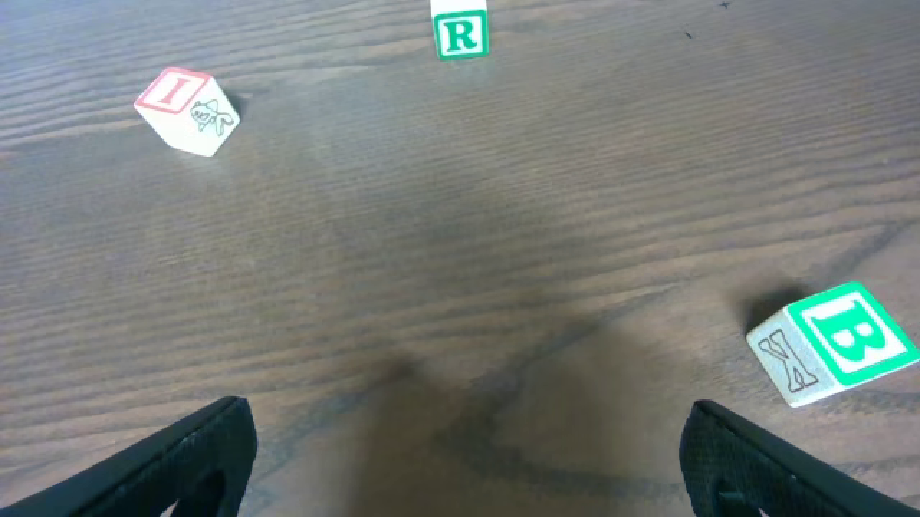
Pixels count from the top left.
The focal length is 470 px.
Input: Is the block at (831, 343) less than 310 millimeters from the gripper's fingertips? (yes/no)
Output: Yes.
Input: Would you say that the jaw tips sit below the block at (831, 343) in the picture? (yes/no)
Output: Yes.
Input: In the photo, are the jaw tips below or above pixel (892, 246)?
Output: Below.
